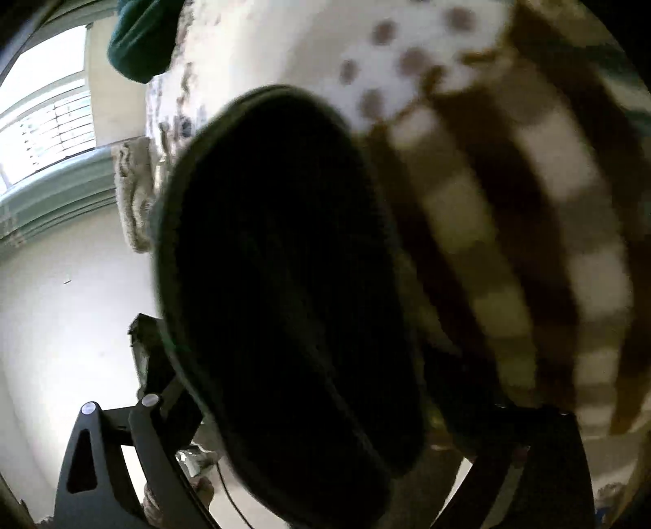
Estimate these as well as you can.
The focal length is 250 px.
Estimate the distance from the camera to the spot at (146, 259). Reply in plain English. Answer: Somewhere near 2.1 m.
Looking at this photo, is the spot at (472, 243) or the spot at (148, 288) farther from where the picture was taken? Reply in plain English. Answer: The spot at (148, 288).
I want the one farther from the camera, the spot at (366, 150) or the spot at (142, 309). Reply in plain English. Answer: That's the spot at (142, 309).
